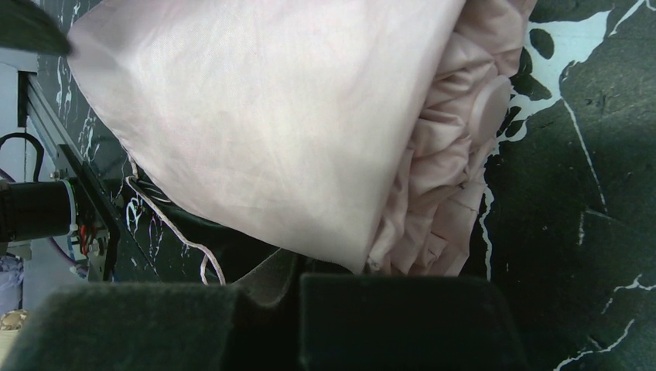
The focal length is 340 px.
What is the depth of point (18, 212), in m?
0.331
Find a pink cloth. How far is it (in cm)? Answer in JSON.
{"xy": [261, 98], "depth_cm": 7.1}
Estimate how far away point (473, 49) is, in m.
0.073
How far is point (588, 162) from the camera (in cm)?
9.3
